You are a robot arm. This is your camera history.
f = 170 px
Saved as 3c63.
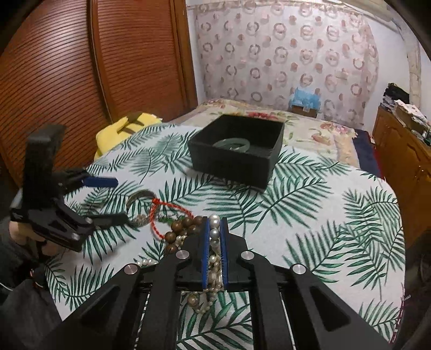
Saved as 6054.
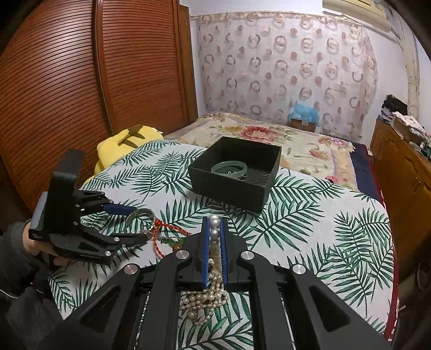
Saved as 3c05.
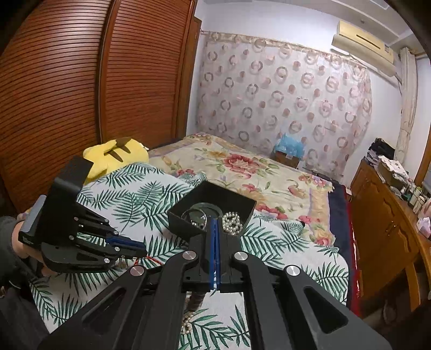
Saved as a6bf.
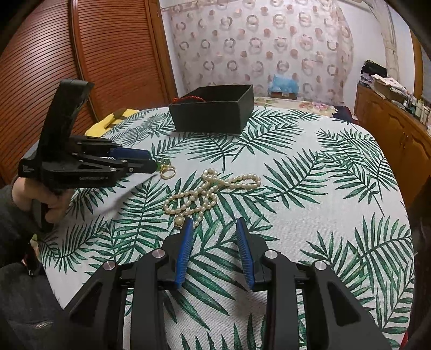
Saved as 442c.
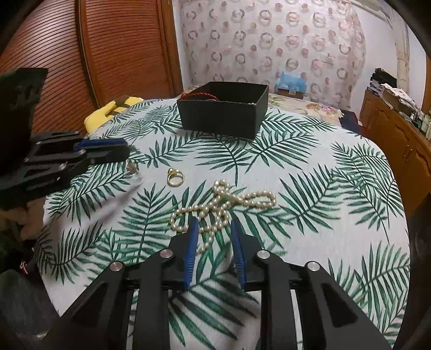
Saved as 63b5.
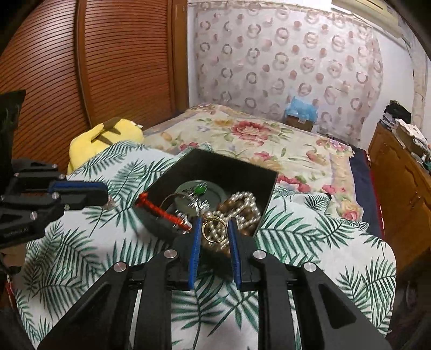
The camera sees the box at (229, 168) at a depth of 23 cm.
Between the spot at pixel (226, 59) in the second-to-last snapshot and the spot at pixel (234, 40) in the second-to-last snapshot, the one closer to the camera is the spot at pixel (234, 40) in the second-to-last snapshot.
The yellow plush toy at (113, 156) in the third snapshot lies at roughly 68 cm from the camera.
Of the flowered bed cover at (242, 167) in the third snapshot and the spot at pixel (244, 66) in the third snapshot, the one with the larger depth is the spot at pixel (244, 66) in the third snapshot.
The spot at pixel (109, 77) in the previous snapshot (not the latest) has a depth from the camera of 70 cm.
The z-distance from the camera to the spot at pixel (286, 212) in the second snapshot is 24 cm.
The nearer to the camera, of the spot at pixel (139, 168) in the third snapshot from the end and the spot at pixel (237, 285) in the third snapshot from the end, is the spot at pixel (237, 285) in the third snapshot from the end.
